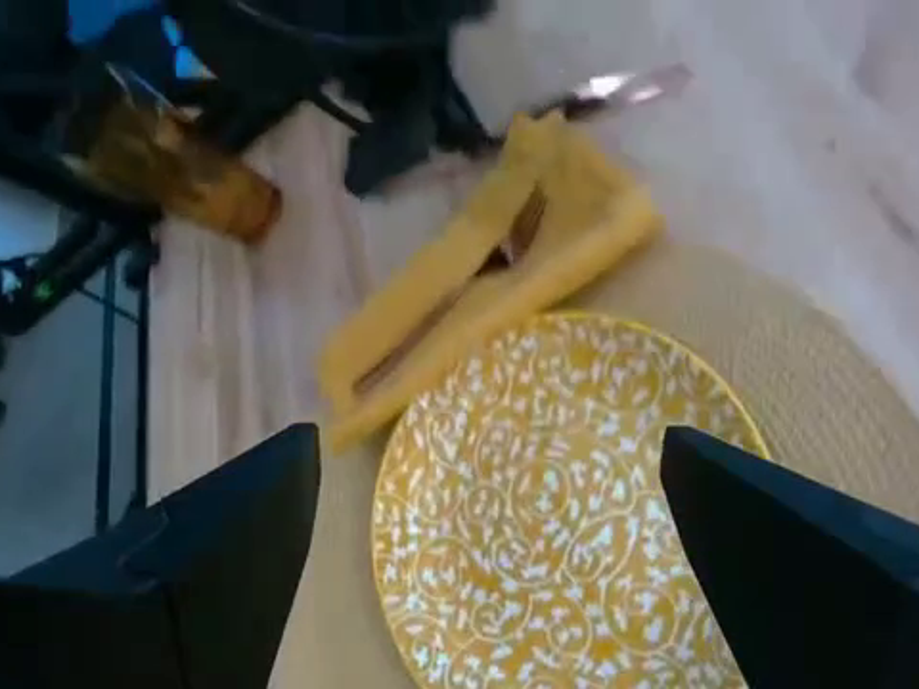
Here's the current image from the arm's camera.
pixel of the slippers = Not in view.
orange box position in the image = Not in view.
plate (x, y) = (561,506)
